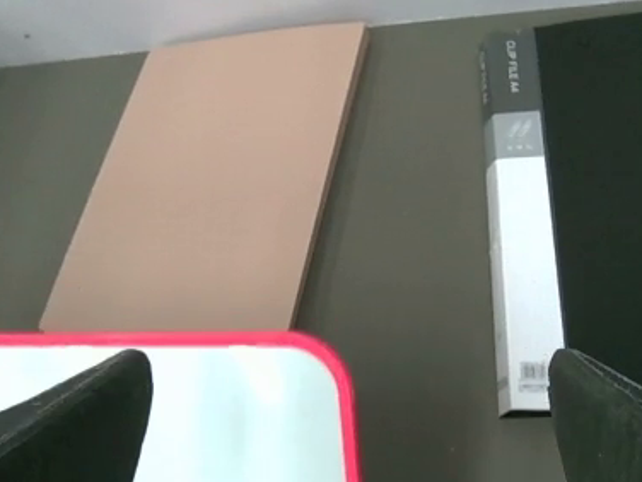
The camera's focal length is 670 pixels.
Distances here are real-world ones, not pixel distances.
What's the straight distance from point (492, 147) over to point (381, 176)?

90 mm

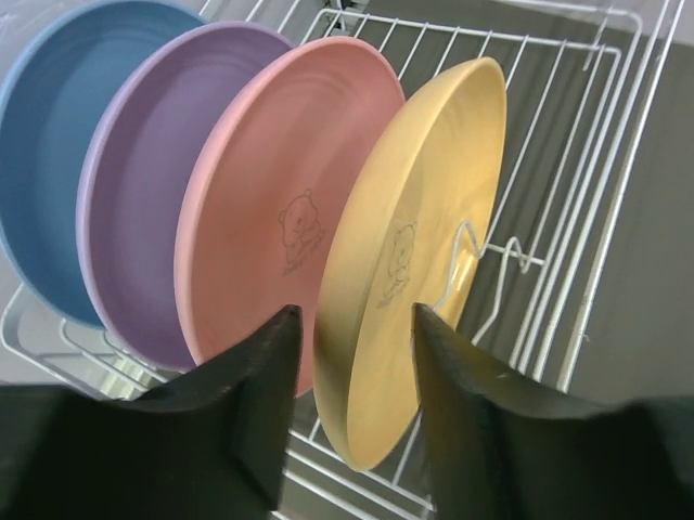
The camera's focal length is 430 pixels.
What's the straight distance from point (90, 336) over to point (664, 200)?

448 mm

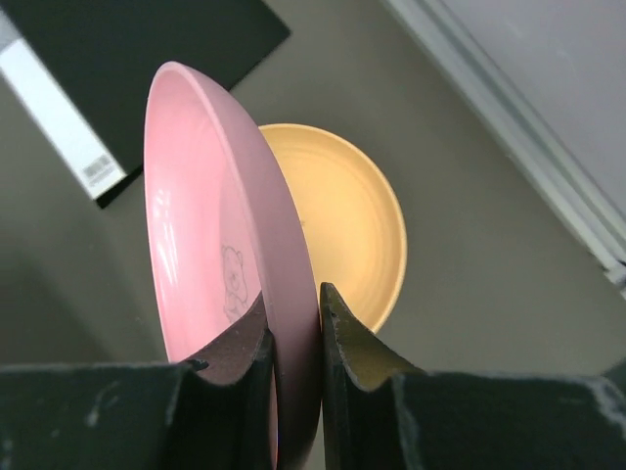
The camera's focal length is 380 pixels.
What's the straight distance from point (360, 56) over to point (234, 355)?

315 mm

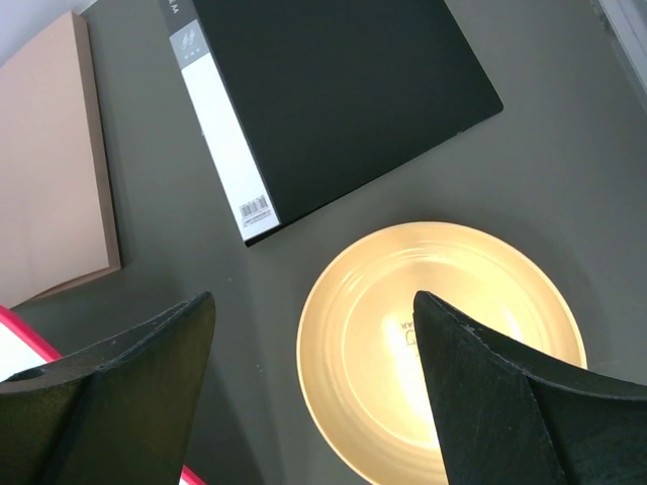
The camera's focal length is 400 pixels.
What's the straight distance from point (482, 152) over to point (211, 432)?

345 mm

